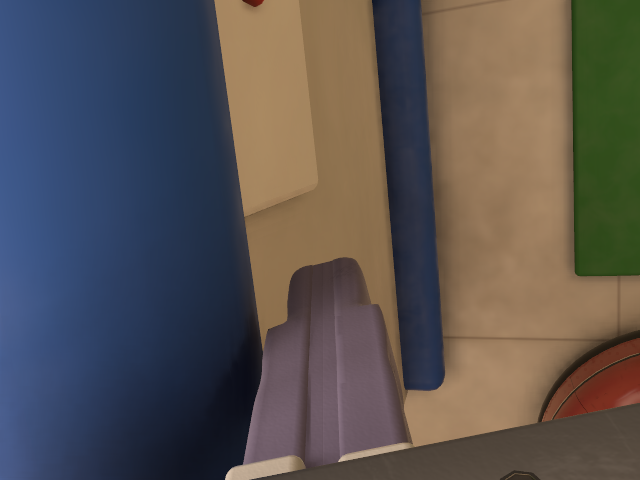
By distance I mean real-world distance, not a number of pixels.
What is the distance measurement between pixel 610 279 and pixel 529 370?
0.223m

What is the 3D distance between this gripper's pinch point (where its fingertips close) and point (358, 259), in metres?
0.541

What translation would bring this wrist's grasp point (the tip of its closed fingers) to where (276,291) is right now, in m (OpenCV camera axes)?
(-0.040, 0.028, 0.275)

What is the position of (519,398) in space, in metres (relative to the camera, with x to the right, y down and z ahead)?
(0.384, 0.305, 0.986)

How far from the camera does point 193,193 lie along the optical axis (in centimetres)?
10.7

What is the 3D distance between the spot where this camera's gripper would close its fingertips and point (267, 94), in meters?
0.259

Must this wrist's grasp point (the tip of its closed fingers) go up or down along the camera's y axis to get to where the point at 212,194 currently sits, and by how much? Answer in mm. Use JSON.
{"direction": "up", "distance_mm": 25}

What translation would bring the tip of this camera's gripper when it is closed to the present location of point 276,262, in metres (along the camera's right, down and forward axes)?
(-0.040, 0.004, 0.277)

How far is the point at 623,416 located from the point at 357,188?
0.649 m

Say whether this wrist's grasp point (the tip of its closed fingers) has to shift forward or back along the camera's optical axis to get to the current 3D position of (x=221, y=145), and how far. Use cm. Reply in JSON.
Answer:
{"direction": "back", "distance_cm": 3.1}

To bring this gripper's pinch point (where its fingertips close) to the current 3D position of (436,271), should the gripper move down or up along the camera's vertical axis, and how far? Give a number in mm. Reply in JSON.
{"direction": "down", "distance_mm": 42}

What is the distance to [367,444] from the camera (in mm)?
81

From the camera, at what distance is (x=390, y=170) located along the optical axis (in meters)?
0.896

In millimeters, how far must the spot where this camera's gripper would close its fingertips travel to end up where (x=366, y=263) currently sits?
584

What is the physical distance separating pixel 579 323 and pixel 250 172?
79.8 centimetres

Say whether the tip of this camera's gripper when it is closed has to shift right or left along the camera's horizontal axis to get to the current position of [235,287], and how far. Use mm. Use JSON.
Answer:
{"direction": "left", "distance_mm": 23}

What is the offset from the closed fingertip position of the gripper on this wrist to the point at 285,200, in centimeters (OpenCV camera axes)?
(-3.1, -4.7, 26.2)

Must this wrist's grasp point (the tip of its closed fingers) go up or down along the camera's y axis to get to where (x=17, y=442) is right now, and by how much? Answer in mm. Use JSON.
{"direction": "down", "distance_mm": 21}

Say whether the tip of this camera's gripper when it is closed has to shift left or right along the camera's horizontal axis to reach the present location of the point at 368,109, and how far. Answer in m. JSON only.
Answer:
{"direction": "right", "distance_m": 0.071}

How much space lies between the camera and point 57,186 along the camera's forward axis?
8.8 centimetres
